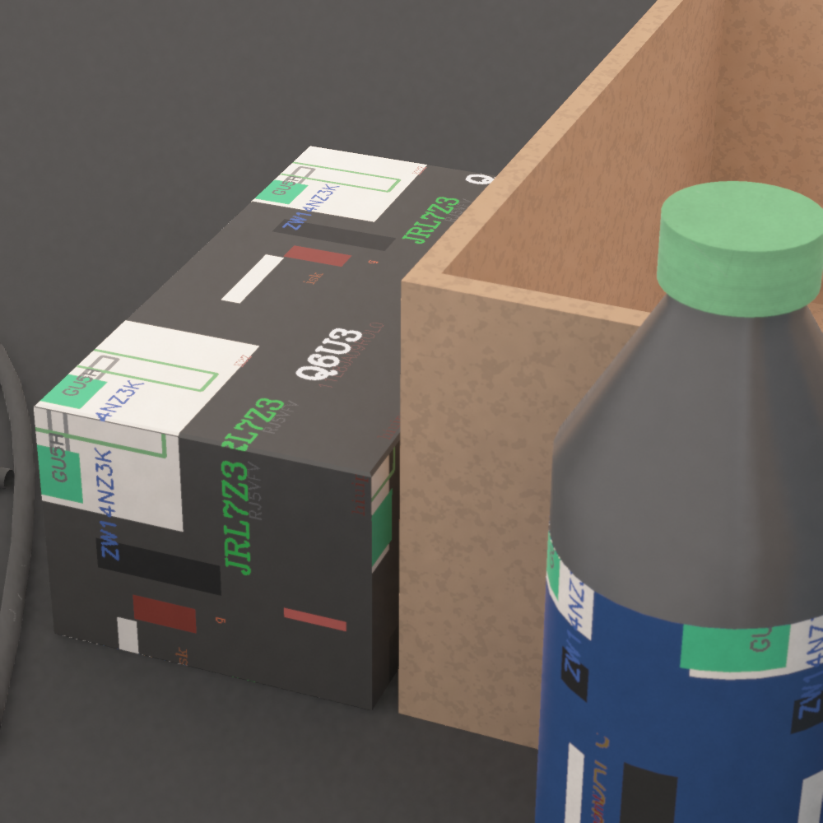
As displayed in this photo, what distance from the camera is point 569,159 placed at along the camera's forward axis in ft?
1.852

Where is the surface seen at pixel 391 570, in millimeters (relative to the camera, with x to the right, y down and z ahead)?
(-5, 39, 537)

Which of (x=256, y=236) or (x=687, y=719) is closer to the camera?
(x=687, y=719)

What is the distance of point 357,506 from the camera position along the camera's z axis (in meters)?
0.515

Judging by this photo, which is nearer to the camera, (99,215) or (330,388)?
(330,388)

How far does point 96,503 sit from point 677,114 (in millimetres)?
229

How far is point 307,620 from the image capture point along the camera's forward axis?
0.537 metres

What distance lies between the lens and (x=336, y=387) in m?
0.544

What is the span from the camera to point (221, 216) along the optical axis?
0.793 m

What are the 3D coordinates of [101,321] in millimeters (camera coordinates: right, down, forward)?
(-102, -30, 722)

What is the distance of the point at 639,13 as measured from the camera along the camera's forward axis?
98.0cm

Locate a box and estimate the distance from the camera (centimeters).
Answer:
(253, 439), 52.2 centimeters

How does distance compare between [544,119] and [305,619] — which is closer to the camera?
[305,619]

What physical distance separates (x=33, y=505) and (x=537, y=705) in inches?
6.72

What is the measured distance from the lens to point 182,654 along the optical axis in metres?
0.558

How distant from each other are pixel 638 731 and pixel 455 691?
118 millimetres

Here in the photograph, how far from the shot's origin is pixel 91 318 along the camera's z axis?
2.374 feet

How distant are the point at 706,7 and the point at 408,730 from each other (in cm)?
25.9
